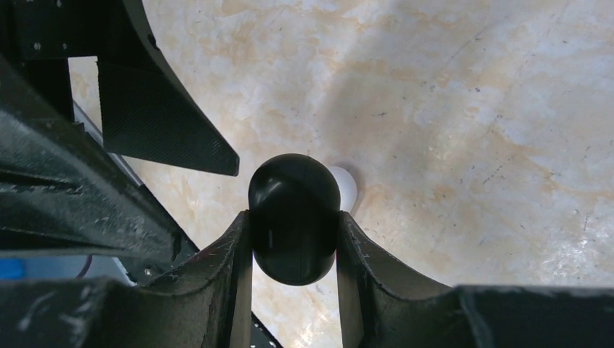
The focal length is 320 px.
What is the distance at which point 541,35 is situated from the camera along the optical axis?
0.184 m

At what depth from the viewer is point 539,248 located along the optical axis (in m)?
0.192

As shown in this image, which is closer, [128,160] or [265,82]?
[265,82]

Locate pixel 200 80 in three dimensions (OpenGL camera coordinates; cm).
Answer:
(-11.3, 10.0, -33.4)

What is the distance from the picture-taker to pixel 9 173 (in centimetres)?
9.3

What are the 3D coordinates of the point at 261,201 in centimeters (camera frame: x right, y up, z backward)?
(-1.8, -1.1, -12.6)

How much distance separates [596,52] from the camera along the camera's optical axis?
0.567ft

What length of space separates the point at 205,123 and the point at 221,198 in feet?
0.575

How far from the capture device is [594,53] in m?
0.173

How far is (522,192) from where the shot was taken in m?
0.194

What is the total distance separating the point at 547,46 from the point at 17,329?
0.246 metres

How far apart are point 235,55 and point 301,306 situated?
0.246 m

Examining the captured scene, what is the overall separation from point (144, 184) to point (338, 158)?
276 millimetres

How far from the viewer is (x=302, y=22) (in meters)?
0.266

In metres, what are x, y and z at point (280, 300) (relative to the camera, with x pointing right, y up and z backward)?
(-0.025, -0.120, -0.298)

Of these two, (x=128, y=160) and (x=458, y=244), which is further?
(x=128, y=160)

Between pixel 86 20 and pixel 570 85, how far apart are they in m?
0.259

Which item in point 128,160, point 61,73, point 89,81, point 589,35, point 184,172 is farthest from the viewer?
point 89,81

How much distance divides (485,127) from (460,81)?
0.035 metres

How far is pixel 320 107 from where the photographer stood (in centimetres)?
26.3

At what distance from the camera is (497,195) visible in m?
0.202

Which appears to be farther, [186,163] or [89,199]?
[186,163]

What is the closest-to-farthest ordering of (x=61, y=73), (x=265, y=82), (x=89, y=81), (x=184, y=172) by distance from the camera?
(x=61, y=73) → (x=265, y=82) → (x=184, y=172) → (x=89, y=81)
